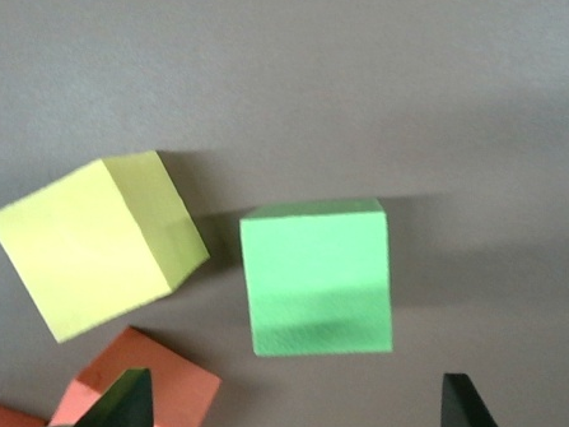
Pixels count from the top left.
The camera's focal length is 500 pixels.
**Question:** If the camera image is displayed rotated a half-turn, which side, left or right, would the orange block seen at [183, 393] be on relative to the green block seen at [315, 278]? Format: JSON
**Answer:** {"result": "right"}

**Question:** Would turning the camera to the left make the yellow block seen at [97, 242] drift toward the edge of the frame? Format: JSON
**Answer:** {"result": "no"}

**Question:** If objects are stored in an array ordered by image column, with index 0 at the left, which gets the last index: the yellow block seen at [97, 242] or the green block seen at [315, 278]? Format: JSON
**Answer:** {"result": "the green block"}

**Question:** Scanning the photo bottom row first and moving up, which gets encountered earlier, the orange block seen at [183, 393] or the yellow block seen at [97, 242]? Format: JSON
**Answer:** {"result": "the orange block"}

